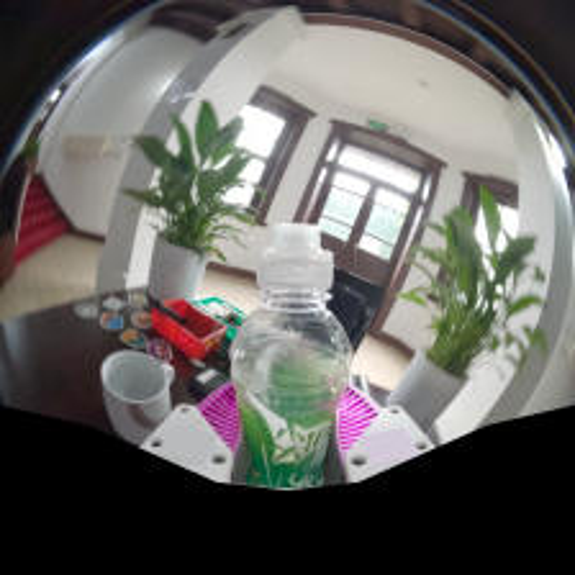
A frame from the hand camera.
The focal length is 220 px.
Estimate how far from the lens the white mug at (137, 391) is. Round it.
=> The camera is 0.2 meters from the white mug at (137, 391).
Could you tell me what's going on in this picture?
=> A wide fisheye view shows a clear plastic bottle with a green label between the magenta fingers of a gripper, with a dark table, potted plants and tall windows in a bright room behind it.
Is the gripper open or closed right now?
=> It's partly open, with its fingers on either side of a bottle.
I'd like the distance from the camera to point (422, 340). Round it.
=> 3.0 meters, roughly.
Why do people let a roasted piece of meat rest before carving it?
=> Resting helps the meat keep more of its juices when it's cut.
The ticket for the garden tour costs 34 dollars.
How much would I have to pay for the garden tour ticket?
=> The ticket costs 34 dollars.
